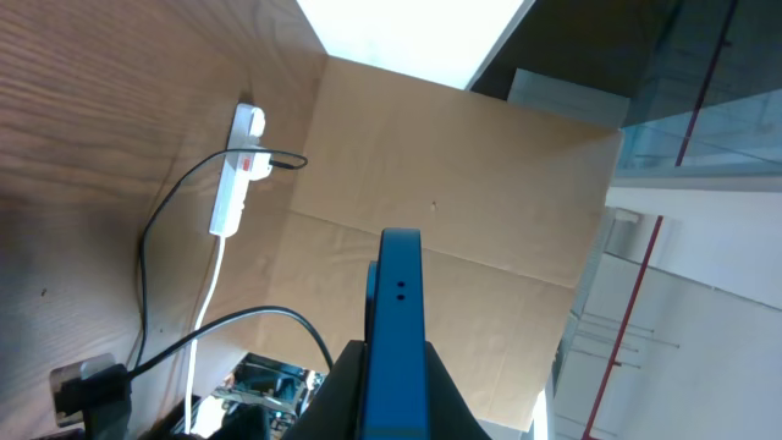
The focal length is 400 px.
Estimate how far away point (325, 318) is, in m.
1.068
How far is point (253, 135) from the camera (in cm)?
61.3
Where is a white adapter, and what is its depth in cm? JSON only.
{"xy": [246, 165], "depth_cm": 59.3}
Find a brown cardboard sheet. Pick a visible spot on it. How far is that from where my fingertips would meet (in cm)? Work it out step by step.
Where the fingertips would meet: at (389, 360), depth: about 9.5 cm
Brown cardboard sheet: at (460, 165), depth: about 100.4 cm
Ahead = object depth - fingertip depth = 100.4 - 9.5 = 90.9 cm
Right of the fingertips: about 16.9 cm
Down from the fingertips: about -17.2 cm
Straight-line distance = sqrt(ahead^2 + right^2 + down^2) = sqrt(90.9^2 + 16.9^2 + (-17.2)^2) = 94.0 cm
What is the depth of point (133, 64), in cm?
36.7
